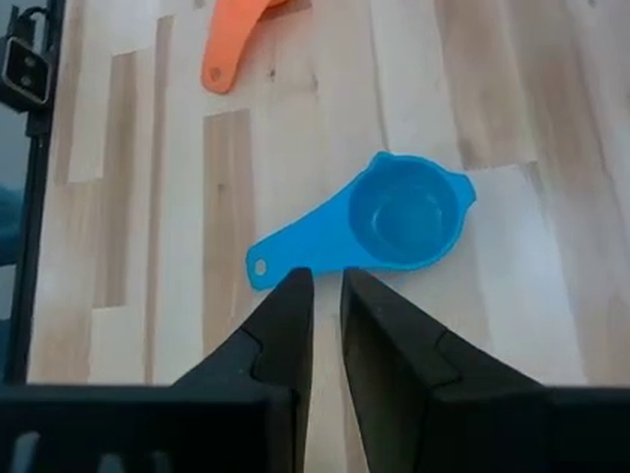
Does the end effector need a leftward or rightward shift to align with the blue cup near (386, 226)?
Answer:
Right, I think.
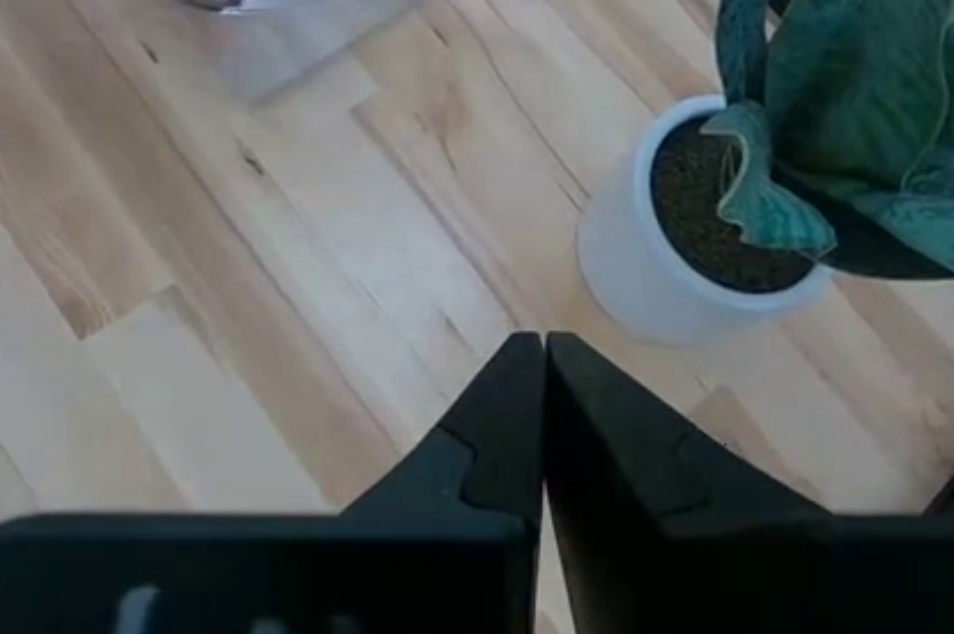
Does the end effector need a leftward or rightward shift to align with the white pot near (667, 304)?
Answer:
Right, I think.
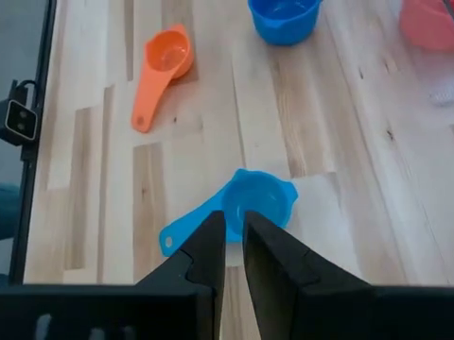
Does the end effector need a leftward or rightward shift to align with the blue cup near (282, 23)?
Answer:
Right, I think.
